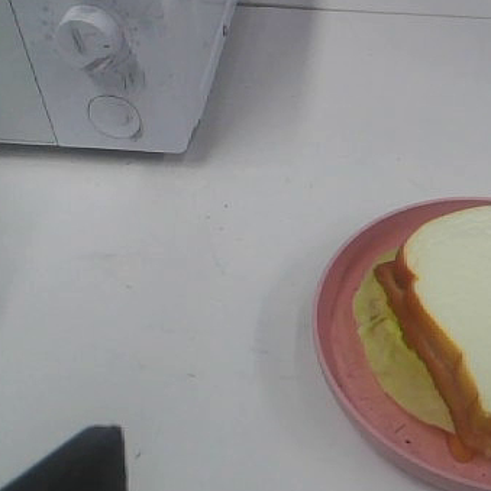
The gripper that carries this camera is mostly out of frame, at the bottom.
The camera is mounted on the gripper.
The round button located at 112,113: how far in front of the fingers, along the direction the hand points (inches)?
16.2 in.
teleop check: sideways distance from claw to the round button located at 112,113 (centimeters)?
Left: 15.3 cm.
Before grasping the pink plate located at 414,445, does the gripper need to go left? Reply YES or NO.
NO.
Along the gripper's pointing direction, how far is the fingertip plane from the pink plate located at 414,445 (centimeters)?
22.2 cm.
